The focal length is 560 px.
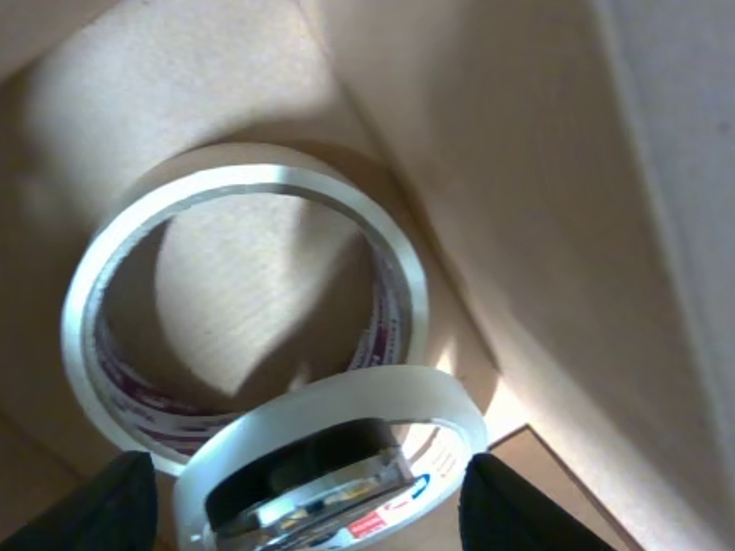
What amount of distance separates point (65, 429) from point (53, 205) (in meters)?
0.07

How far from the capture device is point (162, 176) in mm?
121

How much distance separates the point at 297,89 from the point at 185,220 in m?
0.04

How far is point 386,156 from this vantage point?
148 millimetres

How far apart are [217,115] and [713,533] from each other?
5.17 inches

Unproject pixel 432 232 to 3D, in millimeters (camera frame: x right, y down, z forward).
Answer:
(17, -12, 156)

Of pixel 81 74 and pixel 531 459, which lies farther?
pixel 531 459

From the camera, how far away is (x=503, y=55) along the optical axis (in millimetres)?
65

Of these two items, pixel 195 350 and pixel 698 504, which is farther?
pixel 195 350

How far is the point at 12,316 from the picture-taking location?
13.5cm

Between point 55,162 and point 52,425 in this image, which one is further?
point 52,425

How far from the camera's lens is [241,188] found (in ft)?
0.39

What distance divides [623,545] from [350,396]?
0.10 meters

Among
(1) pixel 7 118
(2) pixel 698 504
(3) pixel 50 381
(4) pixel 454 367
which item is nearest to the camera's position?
(2) pixel 698 504

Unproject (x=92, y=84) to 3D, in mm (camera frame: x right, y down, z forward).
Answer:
(-63, -44, 122)

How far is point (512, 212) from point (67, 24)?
3.87 inches

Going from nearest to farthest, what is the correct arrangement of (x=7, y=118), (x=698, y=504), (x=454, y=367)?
(x=698, y=504) → (x=7, y=118) → (x=454, y=367)

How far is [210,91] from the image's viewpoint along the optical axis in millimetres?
131

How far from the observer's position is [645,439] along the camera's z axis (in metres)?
0.10

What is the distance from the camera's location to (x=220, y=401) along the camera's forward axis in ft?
0.54

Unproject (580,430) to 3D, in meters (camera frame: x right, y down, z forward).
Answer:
(0.052, 0.038, 0.142)

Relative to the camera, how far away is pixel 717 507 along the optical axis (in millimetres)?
93

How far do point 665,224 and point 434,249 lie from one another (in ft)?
0.35
